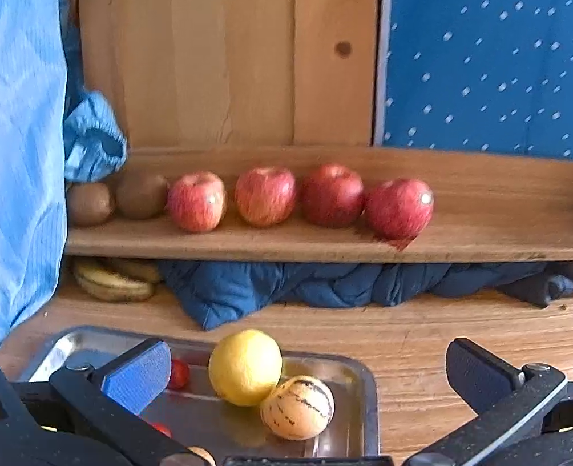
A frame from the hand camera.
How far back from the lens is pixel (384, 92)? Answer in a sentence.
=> Relative to the camera, pixel (384, 92) sits at a depth of 44.9 cm.
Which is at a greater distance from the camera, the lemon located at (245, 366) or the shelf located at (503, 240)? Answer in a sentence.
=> Comparing how far the lemon located at (245, 366) and the shelf located at (503, 240) are from the camera, the farther is the shelf.
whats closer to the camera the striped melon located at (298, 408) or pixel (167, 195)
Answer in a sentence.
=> Between the striped melon located at (298, 408) and pixel (167, 195), the one that comes first in depth is the striped melon located at (298, 408).
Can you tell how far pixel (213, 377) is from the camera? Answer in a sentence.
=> From the lens, pixel (213, 377) is about 30.6 cm away.
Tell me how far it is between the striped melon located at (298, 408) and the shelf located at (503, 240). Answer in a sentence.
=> The real-world distance between the striped melon located at (298, 408) and the shelf located at (503, 240) is approximately 29.3 cm.
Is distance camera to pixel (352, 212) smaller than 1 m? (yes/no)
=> yes
